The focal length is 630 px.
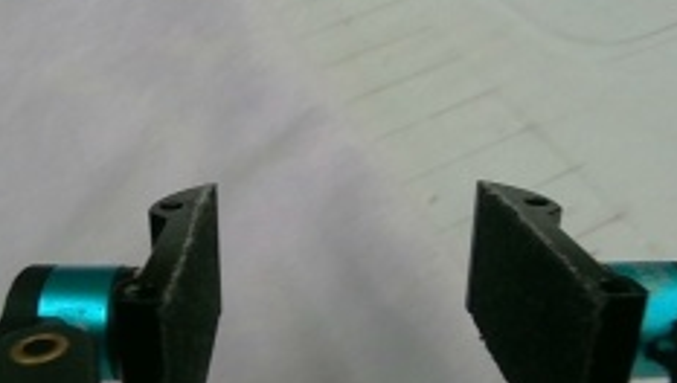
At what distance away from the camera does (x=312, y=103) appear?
0.21 meters

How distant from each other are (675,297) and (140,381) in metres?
0.06

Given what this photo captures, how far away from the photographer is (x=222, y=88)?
0.21 meters

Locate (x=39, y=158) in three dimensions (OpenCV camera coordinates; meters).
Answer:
(-0.097, -0.011, 0.198)

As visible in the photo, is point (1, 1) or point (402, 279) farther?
point (1, 1)

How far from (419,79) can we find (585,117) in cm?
5.3

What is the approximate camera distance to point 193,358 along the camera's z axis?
83 millimetres

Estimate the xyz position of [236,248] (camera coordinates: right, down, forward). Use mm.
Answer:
(-29, 16, 175)

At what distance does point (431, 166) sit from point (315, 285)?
0.05 m

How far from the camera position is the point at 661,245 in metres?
0.17

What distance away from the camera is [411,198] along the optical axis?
0.18 metres

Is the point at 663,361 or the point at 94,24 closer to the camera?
the point at 663,361

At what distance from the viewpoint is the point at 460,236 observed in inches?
6.93

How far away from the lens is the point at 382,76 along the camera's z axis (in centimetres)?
21.6

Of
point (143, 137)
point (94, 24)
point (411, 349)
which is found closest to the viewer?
point (411, 349)

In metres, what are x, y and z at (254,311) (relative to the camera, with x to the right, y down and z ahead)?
(-0.022, 0.031, 0.162)

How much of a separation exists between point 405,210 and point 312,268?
0.03 m

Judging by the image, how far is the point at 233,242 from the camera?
17.6cm

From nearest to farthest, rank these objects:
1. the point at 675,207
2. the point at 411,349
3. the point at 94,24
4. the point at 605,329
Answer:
the point at 605,329 < the point at 411,349 < the point at 675,207 < the point at 94,24

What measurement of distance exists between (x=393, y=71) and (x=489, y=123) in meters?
0.04

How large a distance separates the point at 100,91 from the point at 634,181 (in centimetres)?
17.3

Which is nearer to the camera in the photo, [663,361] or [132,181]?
[663,361]

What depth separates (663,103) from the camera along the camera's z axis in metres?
0.21
